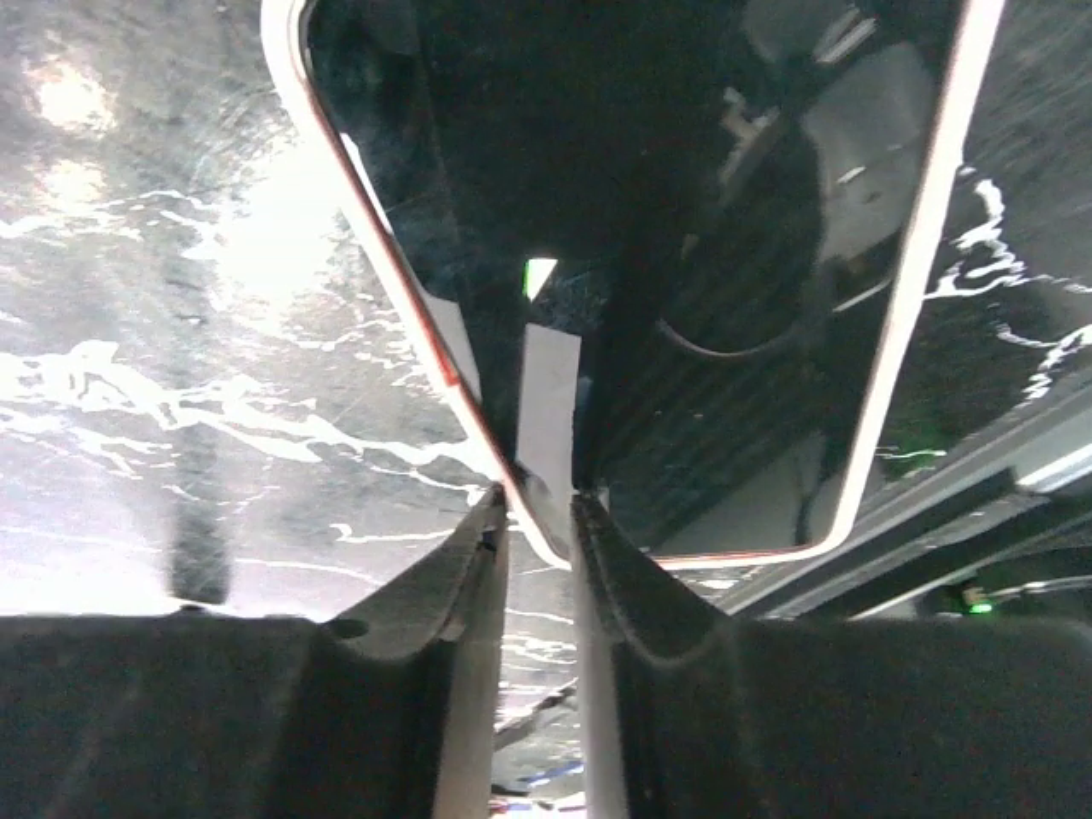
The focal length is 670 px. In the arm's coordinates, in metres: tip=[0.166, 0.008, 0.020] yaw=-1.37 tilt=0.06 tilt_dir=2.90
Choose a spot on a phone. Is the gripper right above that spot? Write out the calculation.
Phone: pixel (645, 222)
Going straight down, the gripper lands at: (540, 487)
Offset right in the image ≈ 0.016 m
Offset up in the image ≈ 0.073 m
Image right, in the arm's axes = (cos(yaw), sin(yaw)) = (cos(-1.37), sin(-1.37)) = (0.199, -0.980)
Image up, in the arm's axes = (-sin(yaw), cos(yaw)) = (0.980, 0.199)
Move = offset right × image right + offset up × image up = 0.016 × (0.199, -0.980) + 0.073 × (0.980, 0.199) = (0.075, -0.001) m
Goal = tip + move = (0.166, 0.008) + (0.075, -0.001) = (0.241, 0.007) m
Length of the move = √(0.075² + (-0.001)²) = 0.075 m
Lined up (within 0.02 m)? 0.075 ≥ 0.02, so no
